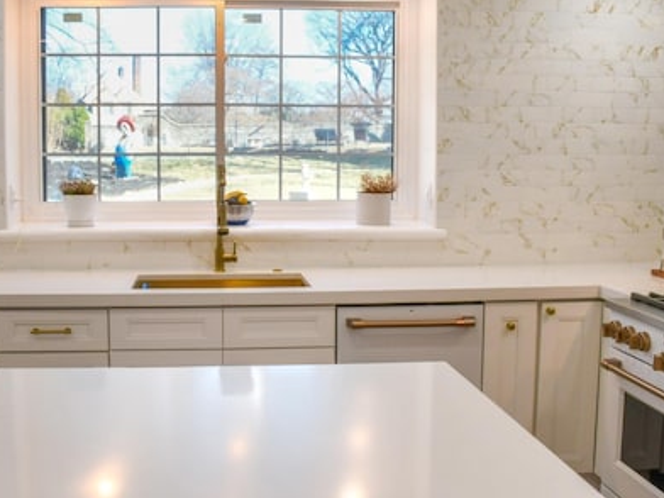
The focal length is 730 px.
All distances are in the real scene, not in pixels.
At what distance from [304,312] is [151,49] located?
4.90ft

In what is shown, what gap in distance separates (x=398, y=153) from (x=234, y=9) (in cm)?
105

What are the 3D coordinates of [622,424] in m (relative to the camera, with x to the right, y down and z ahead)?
(1.02, 0.62, 2.76)

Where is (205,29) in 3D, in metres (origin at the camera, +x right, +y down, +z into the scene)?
(-0.59, -1.03, 3.36)

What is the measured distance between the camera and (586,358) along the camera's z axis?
299 centimetres

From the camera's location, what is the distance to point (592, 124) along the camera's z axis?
347cm

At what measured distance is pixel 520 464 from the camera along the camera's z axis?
127 cm

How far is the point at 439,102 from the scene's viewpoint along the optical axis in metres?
3.32

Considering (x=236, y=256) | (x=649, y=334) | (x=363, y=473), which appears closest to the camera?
(x=363, y=473)

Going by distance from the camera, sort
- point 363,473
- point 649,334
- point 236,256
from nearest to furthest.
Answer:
point 363,473
point 649,334
point 236,256

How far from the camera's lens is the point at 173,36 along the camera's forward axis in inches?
132

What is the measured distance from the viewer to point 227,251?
3.26m

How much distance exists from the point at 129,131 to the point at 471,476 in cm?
262

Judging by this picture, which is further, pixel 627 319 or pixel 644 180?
pixel 644 180

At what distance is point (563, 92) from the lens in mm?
3426

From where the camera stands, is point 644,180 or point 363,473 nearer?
point 363,473

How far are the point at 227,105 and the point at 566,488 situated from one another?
259 centimetres

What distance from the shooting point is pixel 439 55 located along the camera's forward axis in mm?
3289

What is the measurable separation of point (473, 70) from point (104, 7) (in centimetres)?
172

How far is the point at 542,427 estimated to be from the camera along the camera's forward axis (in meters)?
3.00

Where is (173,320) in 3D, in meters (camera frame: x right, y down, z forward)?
(-0.59, 0.27, 2.69)

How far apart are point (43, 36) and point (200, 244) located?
124 cm

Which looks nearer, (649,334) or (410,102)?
(649,334)
